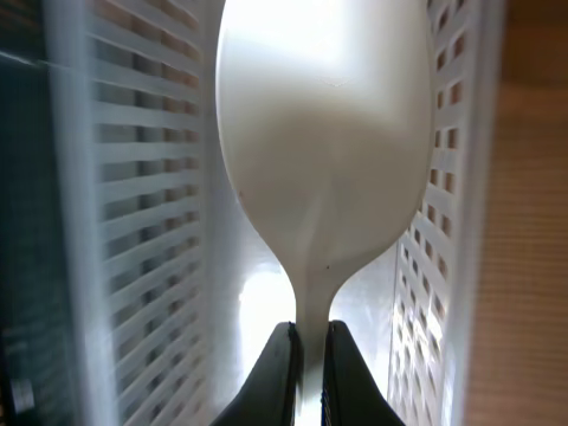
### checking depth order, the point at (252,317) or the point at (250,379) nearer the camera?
point at (250,379)

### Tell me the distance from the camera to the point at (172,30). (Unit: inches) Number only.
6.7

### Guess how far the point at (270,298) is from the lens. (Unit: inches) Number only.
8.4

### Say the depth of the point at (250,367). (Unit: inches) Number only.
8.7

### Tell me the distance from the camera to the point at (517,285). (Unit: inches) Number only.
7.6

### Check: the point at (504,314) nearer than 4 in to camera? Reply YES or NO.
NO.

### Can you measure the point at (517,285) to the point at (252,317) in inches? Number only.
5.7

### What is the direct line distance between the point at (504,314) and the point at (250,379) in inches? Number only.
7.1

